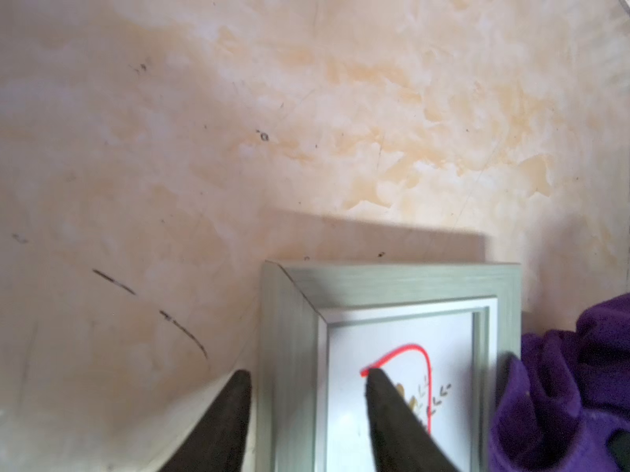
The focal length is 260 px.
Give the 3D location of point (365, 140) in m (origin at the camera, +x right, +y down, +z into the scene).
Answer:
(0.024, -0.044, 0.130)

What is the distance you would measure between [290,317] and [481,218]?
137 mm

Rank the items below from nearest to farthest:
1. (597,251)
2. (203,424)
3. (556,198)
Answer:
(203,424) < (556,198) < (597,251)

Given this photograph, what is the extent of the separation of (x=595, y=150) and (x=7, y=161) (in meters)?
0.368

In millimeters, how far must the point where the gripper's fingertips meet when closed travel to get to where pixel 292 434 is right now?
20

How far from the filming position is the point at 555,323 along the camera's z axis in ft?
0.671

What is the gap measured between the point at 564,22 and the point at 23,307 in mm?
361

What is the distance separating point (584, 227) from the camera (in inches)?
8.86

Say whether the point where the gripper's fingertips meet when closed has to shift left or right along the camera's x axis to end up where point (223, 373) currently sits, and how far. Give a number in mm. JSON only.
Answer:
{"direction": "left", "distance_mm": 31}

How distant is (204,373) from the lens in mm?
98

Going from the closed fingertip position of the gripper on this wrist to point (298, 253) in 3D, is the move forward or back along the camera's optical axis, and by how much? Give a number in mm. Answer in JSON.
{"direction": "forward", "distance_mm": 19}

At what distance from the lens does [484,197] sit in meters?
0.169

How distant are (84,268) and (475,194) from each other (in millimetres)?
194

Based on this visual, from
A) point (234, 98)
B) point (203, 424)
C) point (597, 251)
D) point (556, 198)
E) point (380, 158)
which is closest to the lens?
point (203, 424)

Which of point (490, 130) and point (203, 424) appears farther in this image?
point (490, 130)

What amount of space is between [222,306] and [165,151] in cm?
5.8

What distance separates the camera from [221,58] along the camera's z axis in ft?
0.330

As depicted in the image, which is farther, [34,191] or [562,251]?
[562,251]

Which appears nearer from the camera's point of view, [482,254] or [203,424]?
[203,424]

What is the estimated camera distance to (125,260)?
0.286 ft

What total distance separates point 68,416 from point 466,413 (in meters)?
0.184

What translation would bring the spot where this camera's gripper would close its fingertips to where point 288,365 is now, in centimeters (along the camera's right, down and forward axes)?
(-0.6, -0.4, 0.3)

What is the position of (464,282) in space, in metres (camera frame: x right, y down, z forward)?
(0.076, 0.022, 0.138)

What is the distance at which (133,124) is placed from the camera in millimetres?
88

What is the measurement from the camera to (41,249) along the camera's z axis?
0.077 meters

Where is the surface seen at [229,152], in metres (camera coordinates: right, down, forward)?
(-0.034, -0.031, 0.102)

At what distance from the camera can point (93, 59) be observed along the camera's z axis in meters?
0.083
